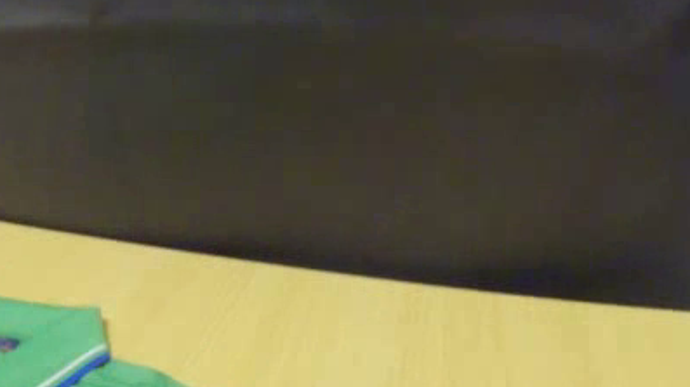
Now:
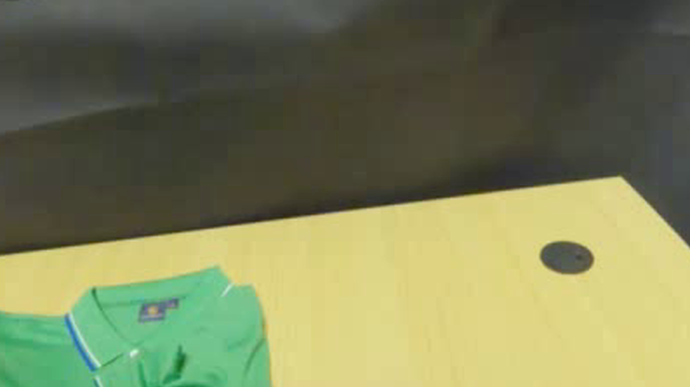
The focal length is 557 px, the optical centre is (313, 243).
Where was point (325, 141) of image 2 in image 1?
[339, 146]
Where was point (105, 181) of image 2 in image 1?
[11, 137]
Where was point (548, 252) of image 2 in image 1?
out of view
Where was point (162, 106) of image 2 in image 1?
[98, 36]
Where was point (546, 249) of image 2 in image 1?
out of view
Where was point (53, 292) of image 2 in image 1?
out of view
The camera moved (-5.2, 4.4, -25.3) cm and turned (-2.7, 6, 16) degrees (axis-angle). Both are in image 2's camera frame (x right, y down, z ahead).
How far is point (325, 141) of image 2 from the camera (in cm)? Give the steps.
In image 1: (339, 146)
Lens distortion: too large to triangulate
Depth by eye ≈ 57.8 cm
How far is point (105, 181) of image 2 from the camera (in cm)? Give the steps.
In image 1: (11, 137)
Lens distortion: too large to triangulate
Depth by eye ≈ 60.1 cm
